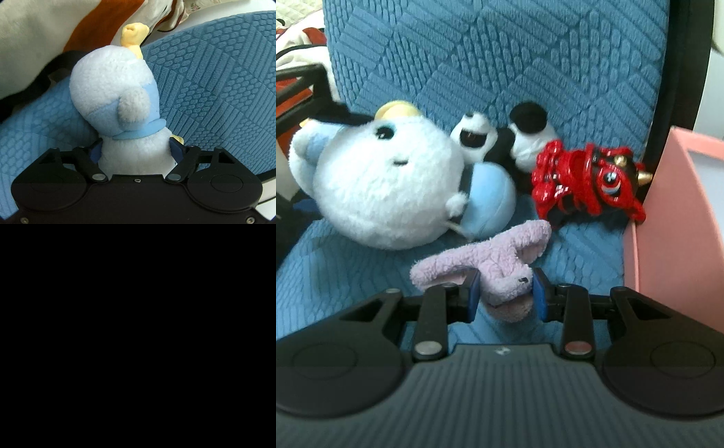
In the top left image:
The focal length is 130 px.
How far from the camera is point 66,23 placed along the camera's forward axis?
9.0cm

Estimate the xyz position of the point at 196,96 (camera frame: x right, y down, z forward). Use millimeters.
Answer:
(87, -23, 179)

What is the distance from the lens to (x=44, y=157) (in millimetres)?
72

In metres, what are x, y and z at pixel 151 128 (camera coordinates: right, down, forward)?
(0.012, 0.015, 0.117)

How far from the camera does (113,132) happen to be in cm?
11.4

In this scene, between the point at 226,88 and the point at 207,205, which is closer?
the point at 207,205

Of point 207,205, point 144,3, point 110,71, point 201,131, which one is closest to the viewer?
point 207,205

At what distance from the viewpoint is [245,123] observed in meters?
0.17

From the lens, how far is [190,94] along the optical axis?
18.2cm

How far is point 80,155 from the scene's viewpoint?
0.08 metres

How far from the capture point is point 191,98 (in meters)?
0.19

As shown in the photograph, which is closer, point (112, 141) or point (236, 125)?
point (112, 141)

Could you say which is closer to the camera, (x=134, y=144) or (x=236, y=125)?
(x=134, y=144)

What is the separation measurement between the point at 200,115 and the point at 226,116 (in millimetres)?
46

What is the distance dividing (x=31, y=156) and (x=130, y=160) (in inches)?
5.45

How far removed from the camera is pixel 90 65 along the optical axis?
10.0cm

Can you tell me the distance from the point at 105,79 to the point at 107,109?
0.084 ft

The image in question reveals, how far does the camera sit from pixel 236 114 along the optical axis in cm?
16.6

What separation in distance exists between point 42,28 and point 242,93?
0.814 ft

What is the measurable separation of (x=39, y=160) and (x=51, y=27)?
0.358 feet

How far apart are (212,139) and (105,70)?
21.7 cm

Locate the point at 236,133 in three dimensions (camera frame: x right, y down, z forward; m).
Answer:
(0.179, 0.041, 0.183)

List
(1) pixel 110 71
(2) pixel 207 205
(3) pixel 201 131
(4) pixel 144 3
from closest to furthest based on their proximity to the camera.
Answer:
(2) pixel 207 205 → (1) pixel 110 71 → (4) pixel 144 3 → (3) pixel 201 131
